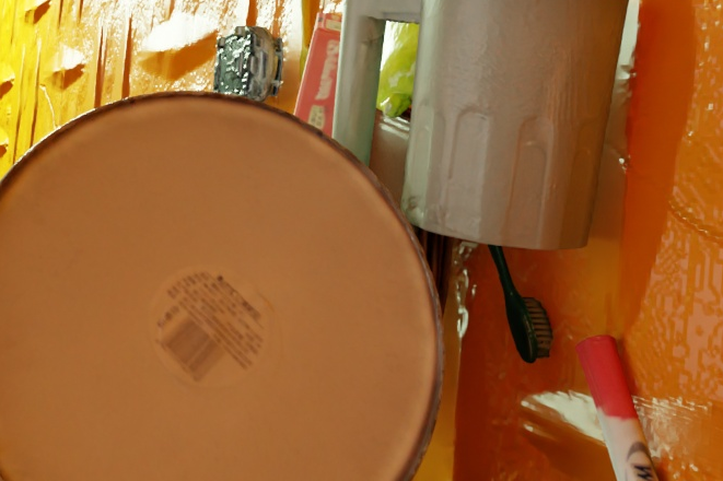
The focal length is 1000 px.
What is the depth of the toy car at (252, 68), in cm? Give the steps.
Edges: (252, 26), (253, 100)
Real size ≈ 5.3 cm
Size in the image = √((253 - 252)² + (100 - 26)²) = 74 px
Depth = focal length × real size / size in the image = 1000 × 5.3 / 74 = 71.6 cm
